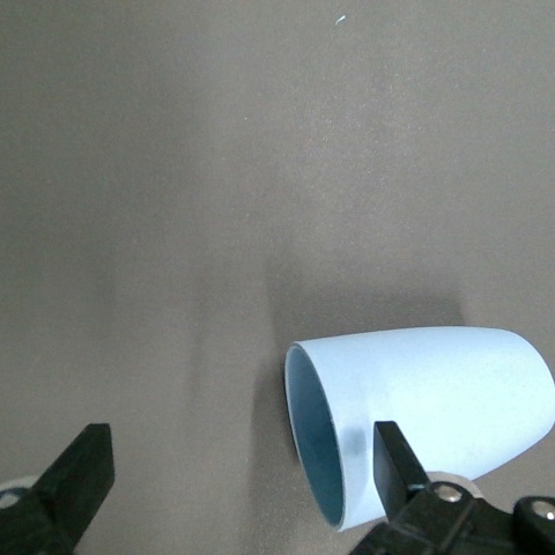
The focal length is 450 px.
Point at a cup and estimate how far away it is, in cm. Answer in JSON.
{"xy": [468, 393], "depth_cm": 17.5}
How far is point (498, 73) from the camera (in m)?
0.272
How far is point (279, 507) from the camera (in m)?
0.229
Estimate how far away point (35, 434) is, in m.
0.220
